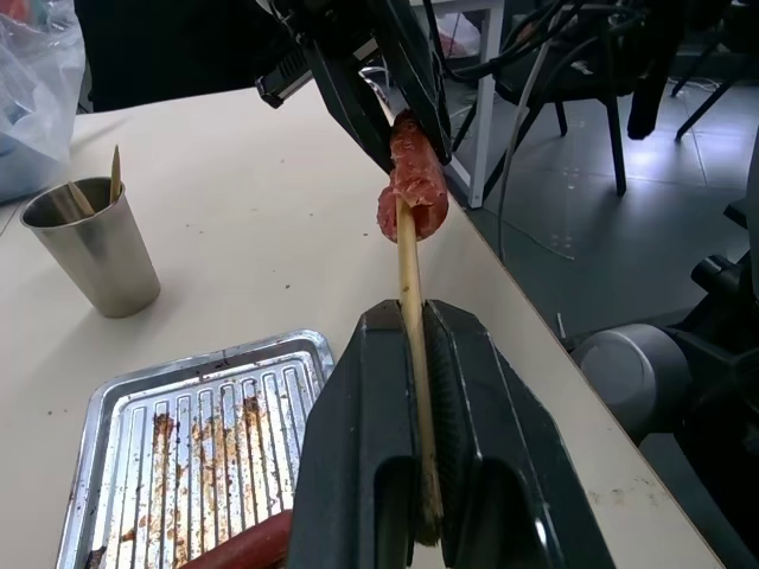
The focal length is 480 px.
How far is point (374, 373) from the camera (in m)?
0.069
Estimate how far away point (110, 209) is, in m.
0.297
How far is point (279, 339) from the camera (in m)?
0.290
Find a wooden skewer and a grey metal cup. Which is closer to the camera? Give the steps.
Wooden skewer: pixel (409, 277), depth ≈ 10.3 cm
Grey metal cup: pixel (93, 242), depth ≈ 30.0 cm
Compare the depths: 10.3 < 30.0
Answer: wooden skewer
